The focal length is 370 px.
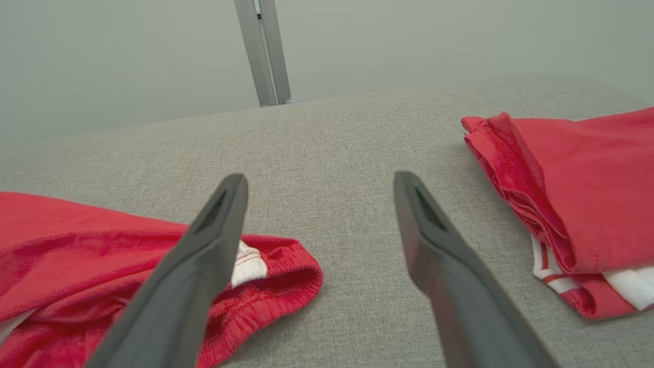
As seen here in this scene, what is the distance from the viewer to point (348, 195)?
297 millimetres

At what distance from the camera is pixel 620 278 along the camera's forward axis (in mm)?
209

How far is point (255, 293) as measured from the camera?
0.205m

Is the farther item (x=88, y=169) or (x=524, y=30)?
(x=524, y=30)

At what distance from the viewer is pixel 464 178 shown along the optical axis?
302 millimetres

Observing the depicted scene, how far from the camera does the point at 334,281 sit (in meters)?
0.237

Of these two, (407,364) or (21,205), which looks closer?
(407,364)

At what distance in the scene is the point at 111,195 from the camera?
0.328 meters

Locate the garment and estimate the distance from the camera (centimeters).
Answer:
(54, 244), 21.7 centimeters

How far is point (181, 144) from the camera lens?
1.294 ft

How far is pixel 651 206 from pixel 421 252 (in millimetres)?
230

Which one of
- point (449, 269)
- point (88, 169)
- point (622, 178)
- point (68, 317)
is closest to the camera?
point (449, 269)

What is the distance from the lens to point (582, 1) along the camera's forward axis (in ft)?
2.005

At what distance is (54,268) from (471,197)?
0.282 m

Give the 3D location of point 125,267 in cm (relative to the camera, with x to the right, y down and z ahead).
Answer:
(-11.7, 4.9, 20.8)

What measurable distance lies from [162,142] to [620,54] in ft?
2.599

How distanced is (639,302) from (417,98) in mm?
285

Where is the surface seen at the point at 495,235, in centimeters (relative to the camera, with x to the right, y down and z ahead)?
(11.3, 3.5, 25.6)
